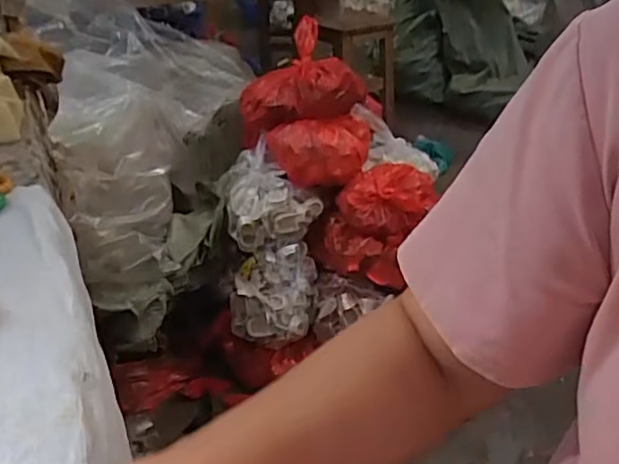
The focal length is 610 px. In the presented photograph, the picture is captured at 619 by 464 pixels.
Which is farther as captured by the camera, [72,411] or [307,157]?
[307,157]

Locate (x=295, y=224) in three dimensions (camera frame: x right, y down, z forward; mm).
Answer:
(-30, -16, 1291)

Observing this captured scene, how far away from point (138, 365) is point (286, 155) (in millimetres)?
543

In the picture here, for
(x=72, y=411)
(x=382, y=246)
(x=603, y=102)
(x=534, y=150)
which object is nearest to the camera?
(x=603, y=102)

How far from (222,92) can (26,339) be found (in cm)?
115.0

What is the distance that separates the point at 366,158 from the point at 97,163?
0.577 meters

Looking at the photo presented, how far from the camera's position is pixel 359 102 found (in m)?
1.423

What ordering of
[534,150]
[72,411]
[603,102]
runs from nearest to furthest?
[603,102] → [534,150] → [72,411]

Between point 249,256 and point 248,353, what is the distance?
225mm

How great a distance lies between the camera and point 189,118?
4.365 ft

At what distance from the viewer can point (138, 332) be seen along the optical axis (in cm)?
114.9

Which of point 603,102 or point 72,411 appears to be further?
point 72,411

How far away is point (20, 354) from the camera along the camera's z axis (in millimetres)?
420

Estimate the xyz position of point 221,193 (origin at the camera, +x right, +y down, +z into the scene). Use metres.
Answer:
(-0.192, -0.085, 1.335)

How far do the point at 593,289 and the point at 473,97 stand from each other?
258.6cm

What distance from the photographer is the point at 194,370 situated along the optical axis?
1.324 m

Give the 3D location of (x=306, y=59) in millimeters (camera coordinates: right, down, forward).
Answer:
(-6, -381, 1346)

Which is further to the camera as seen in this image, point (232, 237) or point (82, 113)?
point (232, 237)

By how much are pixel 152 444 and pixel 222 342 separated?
0.831 feet

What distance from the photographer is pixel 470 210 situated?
0.302 meters

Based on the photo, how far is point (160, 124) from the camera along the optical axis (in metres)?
1.275

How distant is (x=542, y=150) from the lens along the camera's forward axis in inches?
10.05

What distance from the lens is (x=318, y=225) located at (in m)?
1.359
